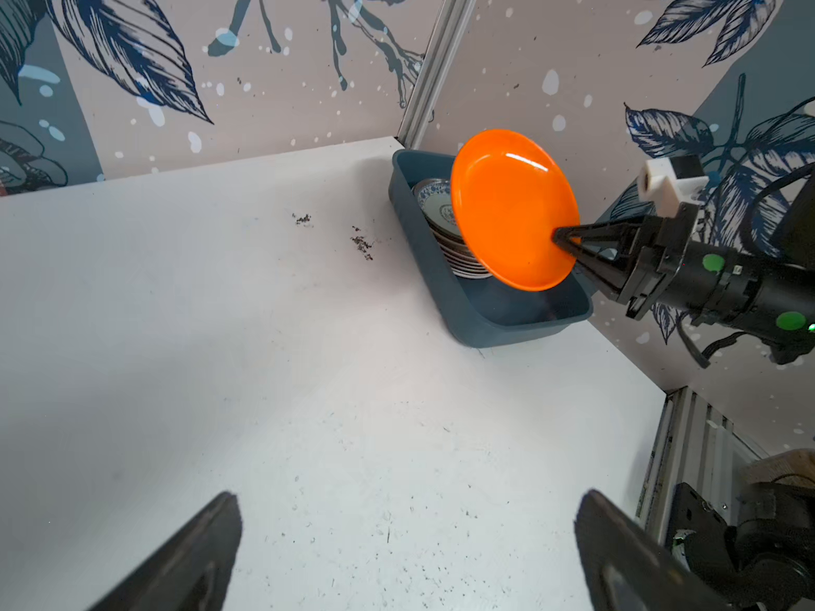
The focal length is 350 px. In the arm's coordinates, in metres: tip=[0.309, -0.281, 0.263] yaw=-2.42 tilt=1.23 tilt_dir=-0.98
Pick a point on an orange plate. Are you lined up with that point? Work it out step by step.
Orange plate: at (510, 209)
Where the gripper would land if lowered straight down: (287, 601)
Error right in the image: about 0.135 m
Error up in the image: about 0.279 m
Image right, in the arm's axes = (cos(yaw), sin(yaw)) = (cos(-2.42), sin(-2.42)) = (-0.751, -0.661)
Image up, in the arm's axes = (-sin(yaw), cos(yaw)) = (0.661, -0.751)
Move = error right * image right + error up * image up = 0.135 * (-0.751, -0.661) + 0.279 * (0.661, -0.751) = (0.083, -0.299) m
Goal = tip + move = (0.309, -0.281) + (0.083, -0.299) = (0.392, -0.580) m
Distance to move = sqrt(0.083^2 + (-0.299)^2) = 0.310 m
Lined up (within 0.02 m)? 0.310 >= 0.02, so no
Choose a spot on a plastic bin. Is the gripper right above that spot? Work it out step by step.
Plastic bin: at (442, 293)
Where the gripper would land if lowered straight down: (287, 601)
Error right in the image: about 0.135 m
Error up in the image: about 0.310 m
Image right, in the arm's axes = (cos(yaw), sin(yaw)) = (cos(-2.42), sin(-2.42)) = (-0.751, -0.661)
Image up, in the arm's axes = (-sin(yaw), cos(yaw)) = (0.661, -0.751)
Move = error right * image right + error up * image up = 0.135 * (-0.751, -0.661) + 0.310 * (0.661, -0.751) = (0.104, -0.322) m
Goal = tip + move = (0.309, -0.281) + (0.104, -0.322) = (0.413, -0.603) m
Distance to move = sqrt(0.104^2 + (-0.322)^2) = 0.338 m
Lined up (within 0.02 m)? 0.338 >= 0.02, so no
